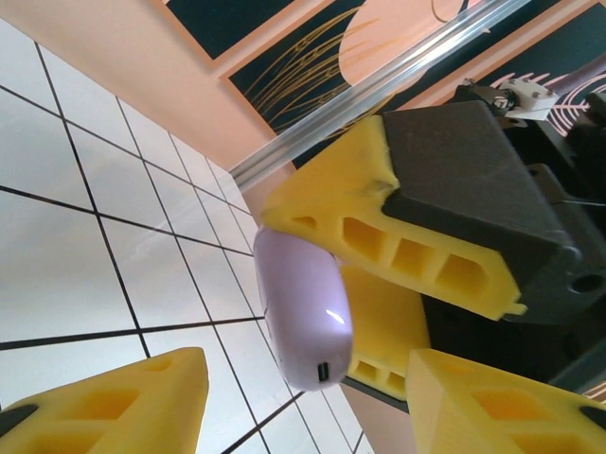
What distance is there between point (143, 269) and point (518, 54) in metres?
0.735

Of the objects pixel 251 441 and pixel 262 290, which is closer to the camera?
pixel 262 290

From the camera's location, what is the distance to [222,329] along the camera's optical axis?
36.3cm

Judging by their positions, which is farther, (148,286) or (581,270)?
(148,286)

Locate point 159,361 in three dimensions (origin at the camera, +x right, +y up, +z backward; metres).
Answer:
(-0.033, -0.031, -0.086)

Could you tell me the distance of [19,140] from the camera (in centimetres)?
25.9

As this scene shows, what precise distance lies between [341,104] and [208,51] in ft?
1.031

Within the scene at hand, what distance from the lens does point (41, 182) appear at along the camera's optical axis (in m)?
0.255

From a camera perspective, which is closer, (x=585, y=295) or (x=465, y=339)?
(x=585, y=295)

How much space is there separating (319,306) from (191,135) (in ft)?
1.913

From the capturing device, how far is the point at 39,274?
0.699 ft

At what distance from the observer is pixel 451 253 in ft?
0.285

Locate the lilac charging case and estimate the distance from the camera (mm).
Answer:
(301, 303), 88 mm

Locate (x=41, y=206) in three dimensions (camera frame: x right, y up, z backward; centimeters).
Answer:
(-17.0, 1.5, -24.3)

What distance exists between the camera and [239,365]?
0.354 meters

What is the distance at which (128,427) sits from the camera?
0.061m

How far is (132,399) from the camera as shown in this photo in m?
0.073

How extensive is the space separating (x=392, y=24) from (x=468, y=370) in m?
0.676
